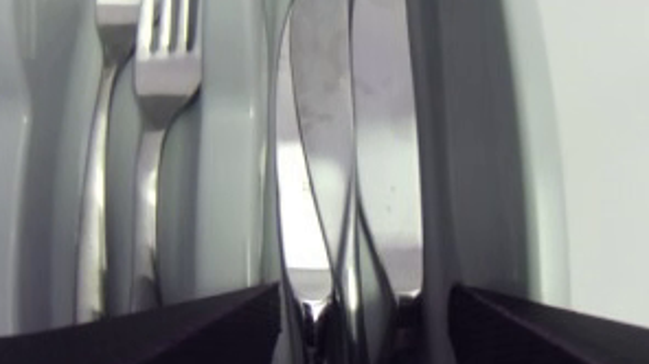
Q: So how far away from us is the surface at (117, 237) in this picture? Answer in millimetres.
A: The camera is 133 mm from the surface at (117, 237).
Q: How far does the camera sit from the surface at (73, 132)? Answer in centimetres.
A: About 13.7 cm.
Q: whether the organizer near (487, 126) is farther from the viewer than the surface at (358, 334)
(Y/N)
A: N.
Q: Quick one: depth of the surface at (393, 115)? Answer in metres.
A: 0.143 m.
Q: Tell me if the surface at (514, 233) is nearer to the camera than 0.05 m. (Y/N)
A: N.
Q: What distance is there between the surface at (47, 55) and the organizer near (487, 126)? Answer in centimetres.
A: ~12.2 cm
